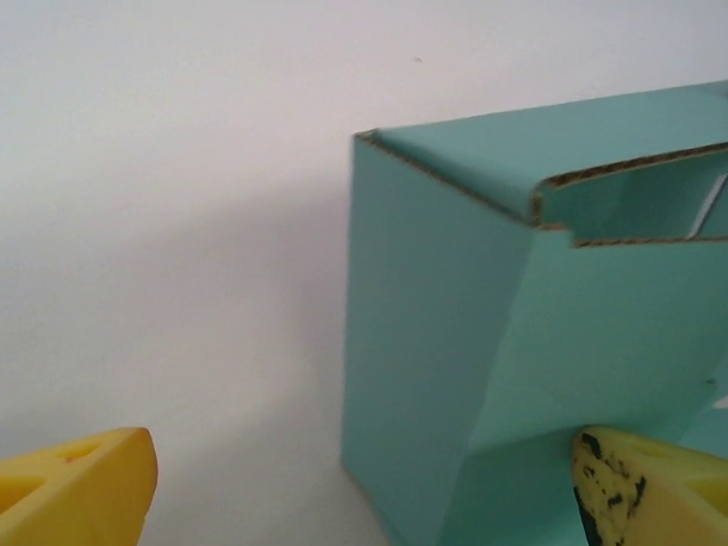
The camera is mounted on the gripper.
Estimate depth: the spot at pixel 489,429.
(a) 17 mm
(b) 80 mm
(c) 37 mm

b

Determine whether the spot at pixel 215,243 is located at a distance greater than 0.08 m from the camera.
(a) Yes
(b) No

a

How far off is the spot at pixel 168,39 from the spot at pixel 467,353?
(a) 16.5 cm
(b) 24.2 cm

b

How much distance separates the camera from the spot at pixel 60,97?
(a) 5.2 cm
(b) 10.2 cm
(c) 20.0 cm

c

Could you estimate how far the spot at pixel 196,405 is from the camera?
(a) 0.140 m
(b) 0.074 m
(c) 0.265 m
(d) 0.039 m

a

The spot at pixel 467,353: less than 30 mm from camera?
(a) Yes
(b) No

b

